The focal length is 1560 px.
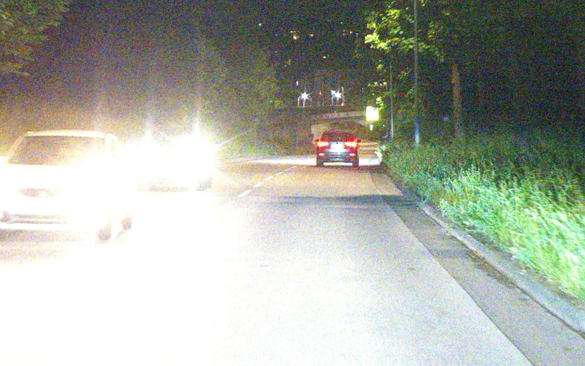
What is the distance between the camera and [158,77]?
69.2m

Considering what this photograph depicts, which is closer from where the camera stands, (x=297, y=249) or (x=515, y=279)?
(x=515, y=279)

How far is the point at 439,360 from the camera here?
1055 centimetres

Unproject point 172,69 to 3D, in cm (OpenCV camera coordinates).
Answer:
(-527, -497, 6855)

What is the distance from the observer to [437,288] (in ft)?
50.0

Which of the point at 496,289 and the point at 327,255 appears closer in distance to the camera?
the point at 496,289

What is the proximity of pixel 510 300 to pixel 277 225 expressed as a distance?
10926mm

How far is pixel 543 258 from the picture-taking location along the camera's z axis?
15.3m

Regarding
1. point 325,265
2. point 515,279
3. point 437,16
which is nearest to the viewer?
point 515,279

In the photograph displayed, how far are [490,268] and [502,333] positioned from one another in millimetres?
5593

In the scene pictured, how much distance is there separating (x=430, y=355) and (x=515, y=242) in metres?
7.19

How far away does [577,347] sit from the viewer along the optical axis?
435 inches

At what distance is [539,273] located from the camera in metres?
14.9

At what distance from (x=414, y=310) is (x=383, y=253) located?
20.1ft

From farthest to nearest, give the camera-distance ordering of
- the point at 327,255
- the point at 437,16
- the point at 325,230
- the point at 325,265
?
the point at 437,16, the point at 325,230, the point at 327,255, the point at 325,265

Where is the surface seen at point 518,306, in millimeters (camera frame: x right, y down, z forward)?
(1984, 1074, 13667)

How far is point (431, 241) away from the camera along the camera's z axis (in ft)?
69.6

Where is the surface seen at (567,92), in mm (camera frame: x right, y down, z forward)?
(13544, -4411, 76295)

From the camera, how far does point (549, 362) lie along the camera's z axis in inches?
406

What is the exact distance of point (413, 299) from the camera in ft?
46.4

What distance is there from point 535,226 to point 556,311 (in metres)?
3.10

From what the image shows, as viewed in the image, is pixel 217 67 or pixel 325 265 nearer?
pixel 325 265

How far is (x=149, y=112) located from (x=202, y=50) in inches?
144
